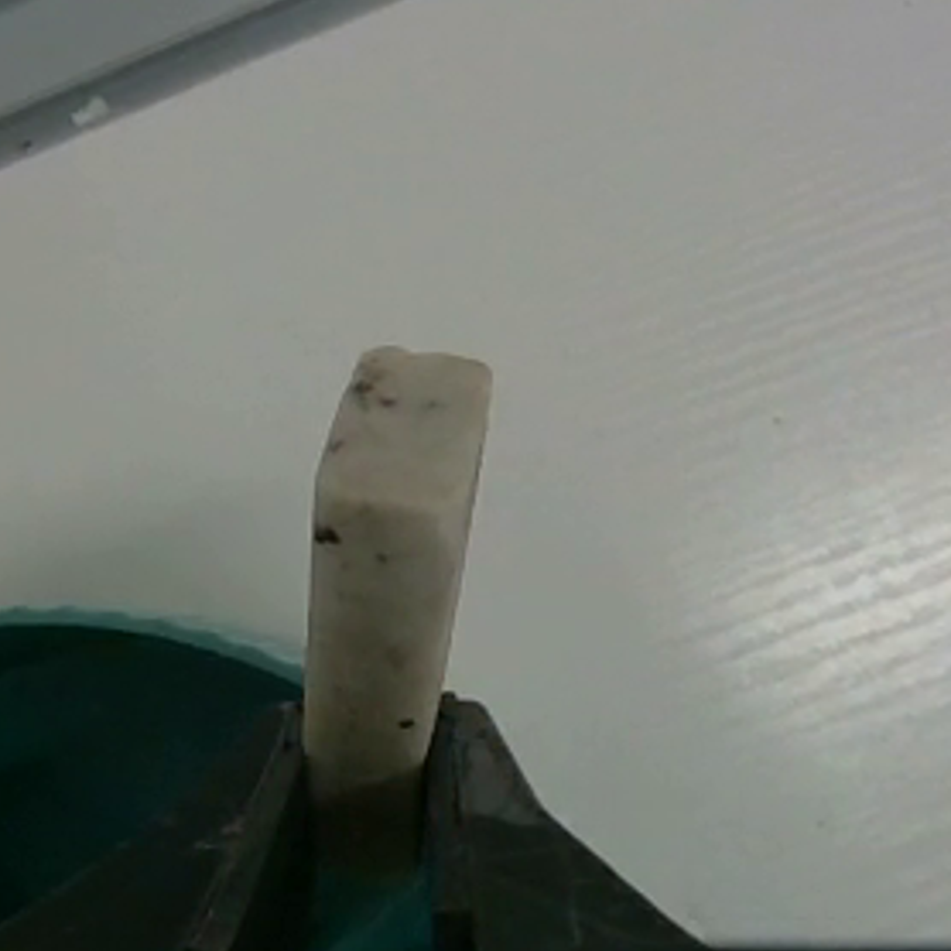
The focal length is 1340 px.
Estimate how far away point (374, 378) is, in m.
0.111
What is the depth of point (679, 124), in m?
0.248
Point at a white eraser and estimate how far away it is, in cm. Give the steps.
Pixel: (398, 470)
Opposite edges: (311, 596), (453, 619)
Apparent size = √((453 - 311)² + (619 - 596)²) = 144 px
Physical size ≈ 1.2 cm
Distance = focal length · physical size / apparent size = 1340 · 1.2 / 144 = 11.2 cm
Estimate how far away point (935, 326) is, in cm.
24.3
